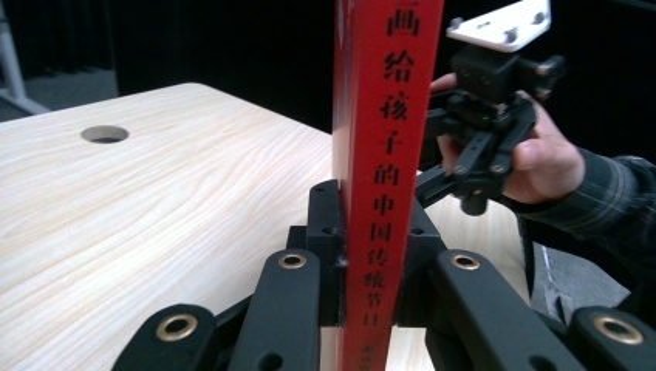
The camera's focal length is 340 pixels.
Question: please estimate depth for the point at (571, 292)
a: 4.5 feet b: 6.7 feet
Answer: a

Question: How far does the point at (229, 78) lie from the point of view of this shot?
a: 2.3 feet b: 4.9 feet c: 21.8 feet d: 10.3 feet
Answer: b

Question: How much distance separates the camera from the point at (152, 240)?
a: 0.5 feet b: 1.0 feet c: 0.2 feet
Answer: b

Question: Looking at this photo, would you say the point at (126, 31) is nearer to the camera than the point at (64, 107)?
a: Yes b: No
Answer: a

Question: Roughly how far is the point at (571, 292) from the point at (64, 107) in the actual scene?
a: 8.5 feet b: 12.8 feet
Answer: a

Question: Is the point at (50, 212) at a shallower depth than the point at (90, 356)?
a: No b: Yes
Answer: a

